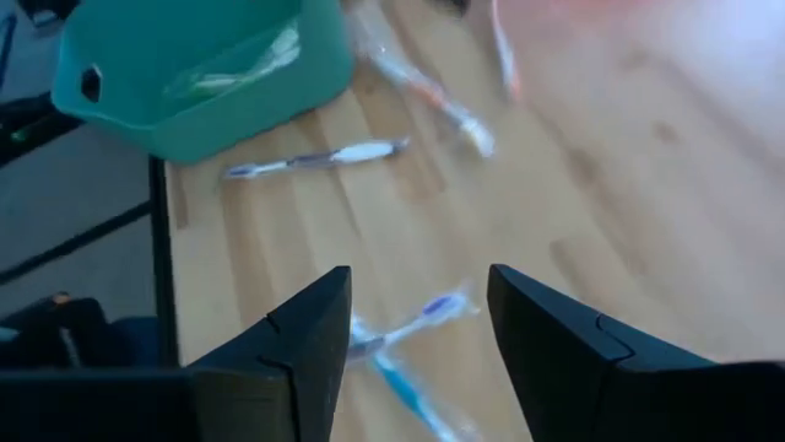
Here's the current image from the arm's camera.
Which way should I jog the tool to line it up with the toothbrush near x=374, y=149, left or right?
Left.
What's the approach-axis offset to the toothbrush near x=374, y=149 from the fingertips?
279mm.
